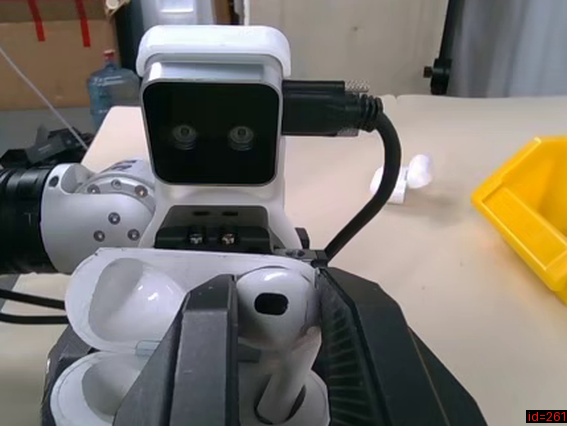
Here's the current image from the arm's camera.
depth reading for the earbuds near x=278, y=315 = 97 millimeters.
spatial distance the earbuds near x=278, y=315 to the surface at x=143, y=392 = 37 millimeters.
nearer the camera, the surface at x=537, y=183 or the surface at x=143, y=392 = The surface at x=143, y=392.
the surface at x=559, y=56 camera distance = 1131 millimeters.
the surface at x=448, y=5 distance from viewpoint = 1125 millimeters.
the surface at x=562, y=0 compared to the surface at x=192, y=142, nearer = The surface at x=192, y=142.
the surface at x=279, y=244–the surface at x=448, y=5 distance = 1101 millimeters.
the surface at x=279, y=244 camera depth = 175 millimeters.
